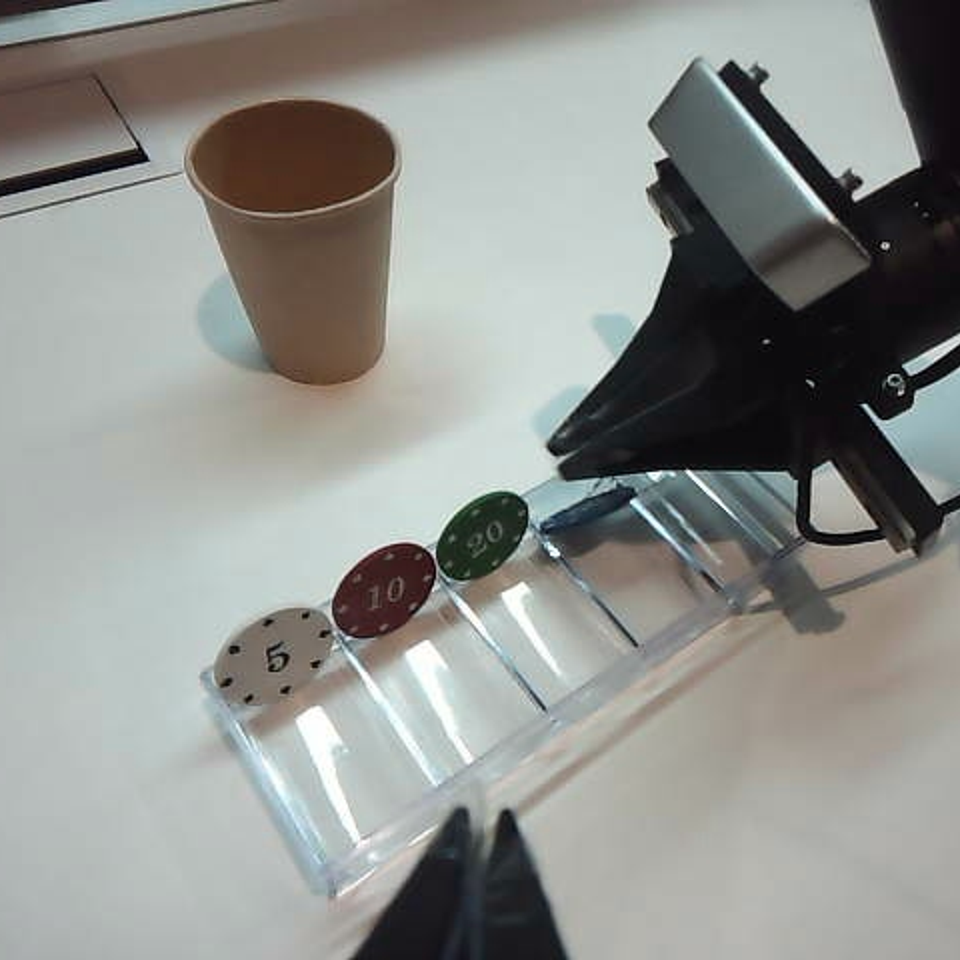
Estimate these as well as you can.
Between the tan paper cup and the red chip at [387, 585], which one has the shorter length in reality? red chip
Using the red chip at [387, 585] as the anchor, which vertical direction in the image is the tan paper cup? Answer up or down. up
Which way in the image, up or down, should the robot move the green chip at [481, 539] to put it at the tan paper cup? up
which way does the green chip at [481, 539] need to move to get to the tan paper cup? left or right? left
